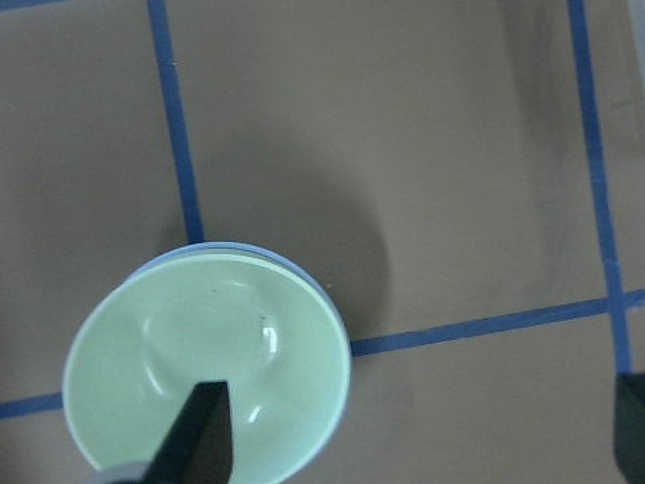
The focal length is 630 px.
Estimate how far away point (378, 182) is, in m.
0.38
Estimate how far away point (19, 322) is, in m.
0.38
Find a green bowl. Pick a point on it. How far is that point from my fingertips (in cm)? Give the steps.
Where the fingertips would meet: at (418, 390), depth: about 16.0 cm
Green bowl: at (212, 312), depth: about 36.5 cm
Ahead = object depth - fingertip depth = 36.5 - 16.0 = 20.5 cm
Right of the fingertips: about -10.3 cm
Down from the fingertips: about 2.8 cm
Straight-line distance = sqrt(ahead^2 + right^2 + down^2) = sqrt(20.5^2 + (-10.3)^2 + 2.8^2) = 23.1 cm
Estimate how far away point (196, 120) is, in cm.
37.4
